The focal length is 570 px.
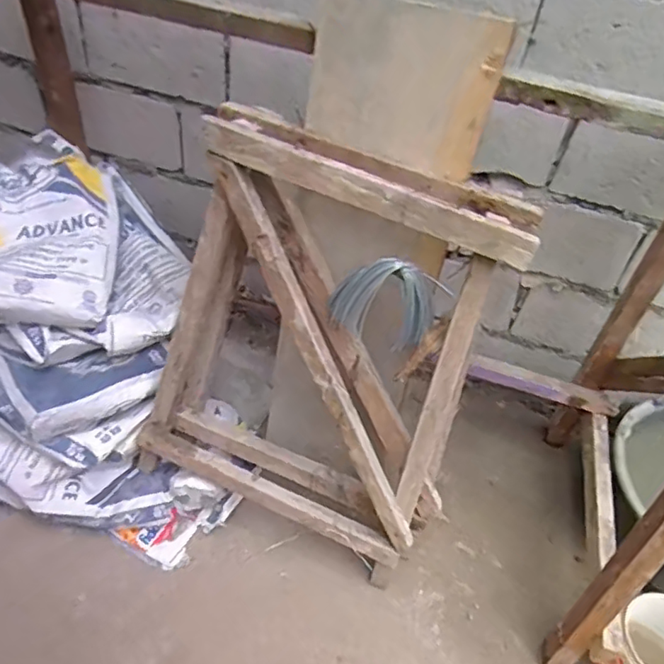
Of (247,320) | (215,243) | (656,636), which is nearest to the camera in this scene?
(215,243)

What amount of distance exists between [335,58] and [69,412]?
0.919m

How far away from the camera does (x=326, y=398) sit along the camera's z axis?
111.8cm

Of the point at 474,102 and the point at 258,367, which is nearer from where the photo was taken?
the point at 474,102

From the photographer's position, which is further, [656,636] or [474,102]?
[656,636]

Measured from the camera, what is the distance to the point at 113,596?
1255 mm

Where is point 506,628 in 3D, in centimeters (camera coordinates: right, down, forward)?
(40.6, 69.0, 131.9)

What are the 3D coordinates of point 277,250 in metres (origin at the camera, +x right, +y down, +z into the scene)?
(-0.100, -0.149, 1.041)

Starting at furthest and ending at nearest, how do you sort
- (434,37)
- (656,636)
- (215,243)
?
(656,636), (215,243), (434,37)

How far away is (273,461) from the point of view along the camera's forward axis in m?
1.371

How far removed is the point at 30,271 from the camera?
124.6cm

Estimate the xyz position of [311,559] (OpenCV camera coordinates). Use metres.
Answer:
(-0.050, 0.547, 1.363)

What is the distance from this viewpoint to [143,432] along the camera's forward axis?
1.349 m

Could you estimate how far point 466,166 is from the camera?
1024 mm

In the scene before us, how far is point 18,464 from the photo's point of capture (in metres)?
1.292

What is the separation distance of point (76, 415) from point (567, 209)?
1.283 m

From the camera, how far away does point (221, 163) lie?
0.987 m

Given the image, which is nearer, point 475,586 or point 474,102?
point 474,102

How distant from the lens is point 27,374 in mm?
1313

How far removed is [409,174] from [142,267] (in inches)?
30.00

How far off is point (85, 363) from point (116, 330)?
10.9 cm

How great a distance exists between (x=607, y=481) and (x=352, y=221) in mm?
963

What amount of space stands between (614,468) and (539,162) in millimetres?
800
